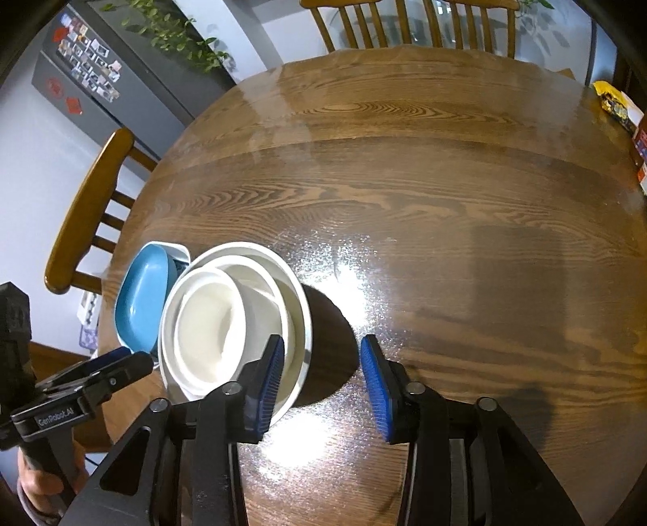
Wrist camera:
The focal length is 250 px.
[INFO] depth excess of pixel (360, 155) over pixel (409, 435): 17.4cm
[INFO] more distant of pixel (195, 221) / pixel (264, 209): pixel (195, 221)
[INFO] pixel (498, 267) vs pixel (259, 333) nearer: pixel (259, 333)
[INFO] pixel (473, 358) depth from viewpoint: 14.7cm
